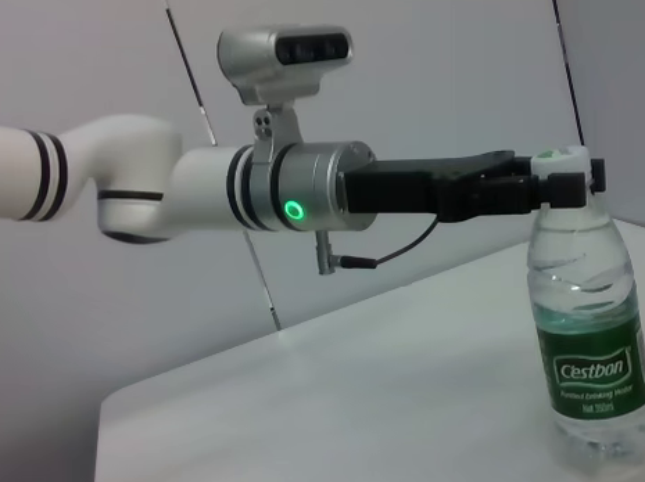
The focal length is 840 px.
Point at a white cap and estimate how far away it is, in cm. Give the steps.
Location: (568, 159)
Opposite edges: (530, 166), (590, 166)
Size in pixels = 590 - 530 = 60 px
Physical size ≈ 3.2 cm
Distance from the camera = focal length * physical size / size in pixels = 840 * 3.2 / 60 = 44.8 cm
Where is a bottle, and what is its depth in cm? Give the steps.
Location: (583, 291)
Opposite edges: (540, 342), (639, 324)
Size in pixels = sqrt((639 - 540)^2 + (342 - 324)^2) = 101 px
Physical size ≈ 5.5 cm
Distance from the camera = focal length * physical size / size in pixels = 840 * 5.5 / 101 = 45.7 cm
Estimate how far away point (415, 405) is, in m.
0.667
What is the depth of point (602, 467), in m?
0.513
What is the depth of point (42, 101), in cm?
79.1
